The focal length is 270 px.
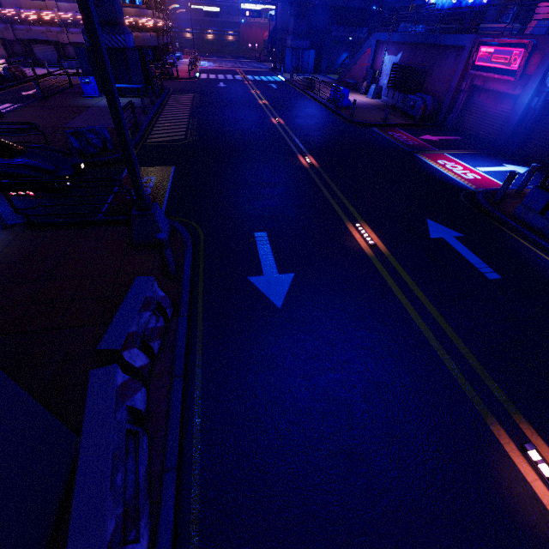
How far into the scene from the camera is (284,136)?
15422 millimetres

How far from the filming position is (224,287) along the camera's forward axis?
6.17m

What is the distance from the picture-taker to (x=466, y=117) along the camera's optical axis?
17906 millimetres

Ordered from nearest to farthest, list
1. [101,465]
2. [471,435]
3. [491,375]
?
[101,465]
[471,435]
[491,375]

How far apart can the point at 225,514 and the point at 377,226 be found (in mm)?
7820

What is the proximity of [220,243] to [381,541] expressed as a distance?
6.42 metres

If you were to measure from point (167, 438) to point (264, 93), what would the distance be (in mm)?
29290

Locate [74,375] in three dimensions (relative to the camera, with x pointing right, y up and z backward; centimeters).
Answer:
(-312, -157, -428)

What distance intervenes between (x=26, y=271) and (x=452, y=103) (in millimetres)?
23857

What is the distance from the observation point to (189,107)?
1980 centimetres

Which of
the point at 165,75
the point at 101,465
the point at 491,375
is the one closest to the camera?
the point at 101,465

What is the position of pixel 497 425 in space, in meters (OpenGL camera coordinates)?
(3.44, -2.32, -4.22)

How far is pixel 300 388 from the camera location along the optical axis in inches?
177

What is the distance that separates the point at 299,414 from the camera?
13.8 ft

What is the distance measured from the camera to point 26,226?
7.27 m

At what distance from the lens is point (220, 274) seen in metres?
6.51

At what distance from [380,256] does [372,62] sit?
93.3 feet

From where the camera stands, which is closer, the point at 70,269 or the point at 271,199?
the point at 70,269

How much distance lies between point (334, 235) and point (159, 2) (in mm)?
53786

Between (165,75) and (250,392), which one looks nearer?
(250,392)

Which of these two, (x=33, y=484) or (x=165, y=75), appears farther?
(x=165, y=75)

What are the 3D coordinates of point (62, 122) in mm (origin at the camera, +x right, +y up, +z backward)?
(-11384, 8164, -14719)

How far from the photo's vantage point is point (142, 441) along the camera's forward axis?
3.40 metres
